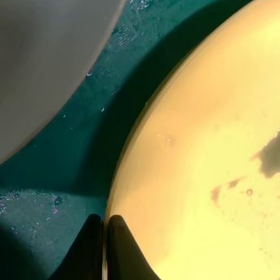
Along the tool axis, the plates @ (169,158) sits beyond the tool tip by 2.1 cm.
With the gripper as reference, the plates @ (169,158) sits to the right.
